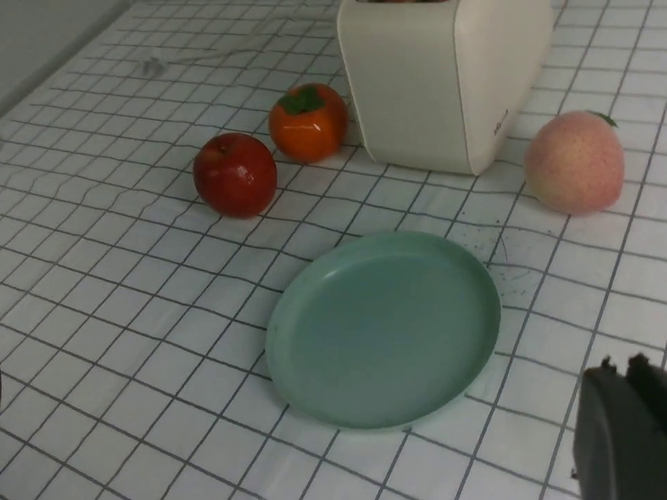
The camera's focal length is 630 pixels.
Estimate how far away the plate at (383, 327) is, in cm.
48.9
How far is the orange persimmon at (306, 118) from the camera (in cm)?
68.0
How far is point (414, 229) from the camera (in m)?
0.575
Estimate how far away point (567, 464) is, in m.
0.398
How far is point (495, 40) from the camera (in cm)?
51.7
